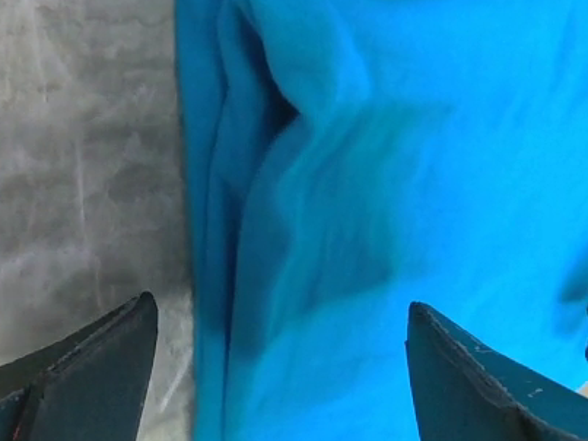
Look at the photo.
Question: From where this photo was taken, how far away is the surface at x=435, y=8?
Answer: 134 millimeters

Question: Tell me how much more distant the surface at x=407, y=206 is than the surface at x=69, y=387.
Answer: 67 millimeters

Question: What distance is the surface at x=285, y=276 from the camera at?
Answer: 143 millimeters

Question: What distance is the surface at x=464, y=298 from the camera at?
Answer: 201 millimeters

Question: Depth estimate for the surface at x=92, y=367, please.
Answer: 105 millimeters

